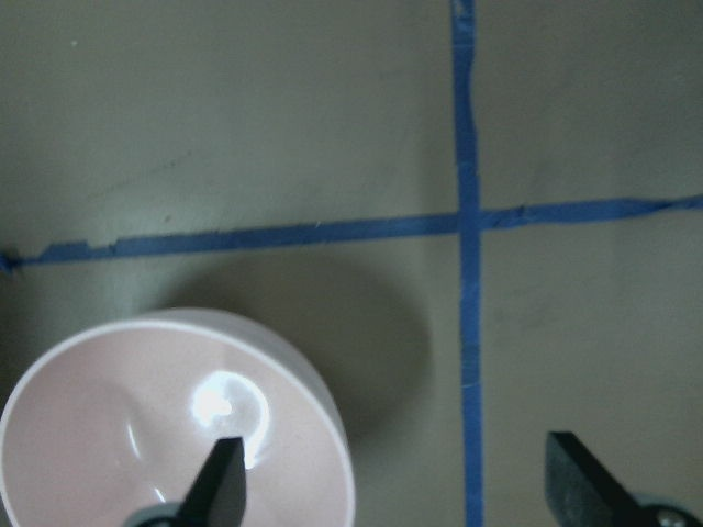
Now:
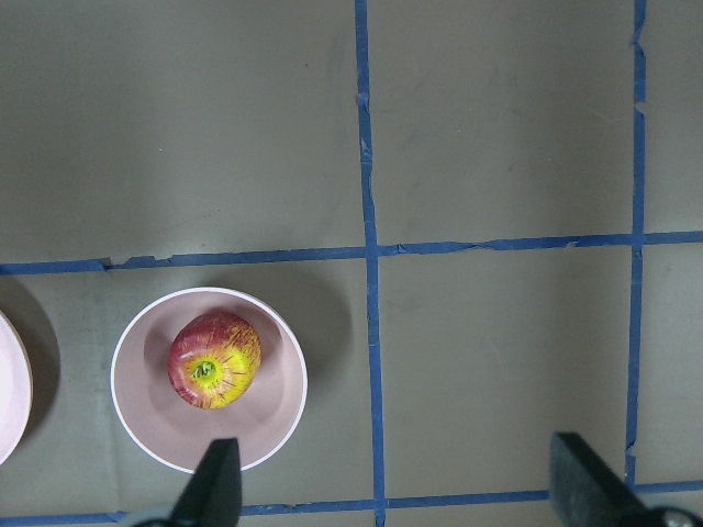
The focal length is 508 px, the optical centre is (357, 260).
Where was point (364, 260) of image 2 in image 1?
[456, 238]
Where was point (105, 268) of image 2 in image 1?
[10, 265]
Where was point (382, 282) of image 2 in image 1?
[489, 278]
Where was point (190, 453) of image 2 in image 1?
out of view
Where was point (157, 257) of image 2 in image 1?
[92, 243]
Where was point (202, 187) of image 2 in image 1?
[156, 113]
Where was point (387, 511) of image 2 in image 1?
out of view
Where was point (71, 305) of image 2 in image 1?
out of view
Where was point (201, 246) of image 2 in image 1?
[164, 221]
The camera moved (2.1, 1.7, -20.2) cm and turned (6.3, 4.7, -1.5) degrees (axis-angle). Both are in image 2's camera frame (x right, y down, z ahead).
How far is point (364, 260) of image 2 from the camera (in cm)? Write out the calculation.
Same point in image 1: (456, 238)
Lens distortion: small
With the camera's turn undone = (456, 238) rotated by (-6.3, -4.7, 1.5) degrees = (413, 296)
Parallax in x = 413 - 364 = 49 px
Pixels from centre = 413 - 357 = 56 px
Depth = (focal length × move right - pixels from centre × move ahead) / parallax = (508 × 2.1 - 56 × (-20.2)) / 49 = (1066.8 - (-1131.2)) / 49 = 2198 / 49 = 44.9 cm
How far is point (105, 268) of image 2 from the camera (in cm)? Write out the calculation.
Same point in image 1: (10, 265)
Lens distortion: small
With the camera's turn undone = (10, 265) rotated by (-6.3, -4.7, 1.5) degrees = (-58, 313)
Parallax in x = -58 - 105 = -163 px
Pixels from centre = -58 - 357 = -415 px
Depth = (focal length × move right - pixels from centre × move ahead) / parallax = (508 × 2.1 - (-415) × (-20.2)) / (-163) = (1066.8 - 8383) / (-163) = -7316.2 / (-163) = 44.9 cm
